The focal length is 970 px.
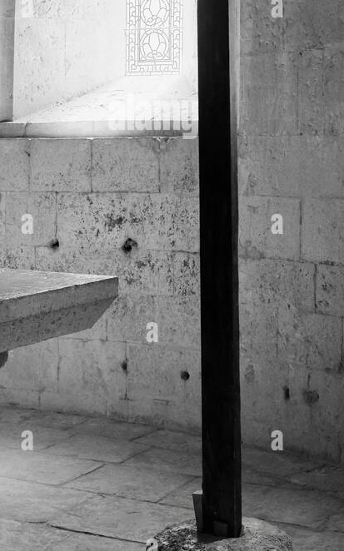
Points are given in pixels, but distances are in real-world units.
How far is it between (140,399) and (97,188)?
3.75 feet

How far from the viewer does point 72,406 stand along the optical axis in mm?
5467

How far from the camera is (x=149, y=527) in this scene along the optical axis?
147 inches

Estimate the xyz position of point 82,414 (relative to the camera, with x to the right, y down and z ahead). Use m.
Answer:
(-0.49, 0.75, 5.42)

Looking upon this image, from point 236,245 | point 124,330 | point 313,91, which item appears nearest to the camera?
point 236,245

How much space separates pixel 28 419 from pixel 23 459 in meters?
0.75

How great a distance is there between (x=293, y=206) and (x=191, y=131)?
2.75ft

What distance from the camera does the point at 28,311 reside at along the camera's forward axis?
3.09 m

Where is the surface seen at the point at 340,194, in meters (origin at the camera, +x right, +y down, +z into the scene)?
(0.76, -0.37, 4.39)

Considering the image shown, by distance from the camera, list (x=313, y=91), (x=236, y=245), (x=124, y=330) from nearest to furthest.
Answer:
(x=236, y=245)
(x=313, y=91)
(x=124, y=330)

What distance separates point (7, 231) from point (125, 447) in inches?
55.7

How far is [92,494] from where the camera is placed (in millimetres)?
4109

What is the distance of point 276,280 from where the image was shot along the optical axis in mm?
4700

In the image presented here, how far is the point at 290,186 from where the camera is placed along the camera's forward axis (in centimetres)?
460

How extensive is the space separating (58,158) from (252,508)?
7.42 ft

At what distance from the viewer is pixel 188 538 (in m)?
2.75

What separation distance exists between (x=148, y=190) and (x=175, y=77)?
2.73ft

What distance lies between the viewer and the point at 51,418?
5.36m

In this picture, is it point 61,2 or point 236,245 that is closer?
point 236,245

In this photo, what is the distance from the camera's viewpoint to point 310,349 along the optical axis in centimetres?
458

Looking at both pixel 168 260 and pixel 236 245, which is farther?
pixel 168 260

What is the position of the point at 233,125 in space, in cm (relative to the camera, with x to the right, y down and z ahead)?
(17, -41, 265)

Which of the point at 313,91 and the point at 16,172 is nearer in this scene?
the point at 313,91
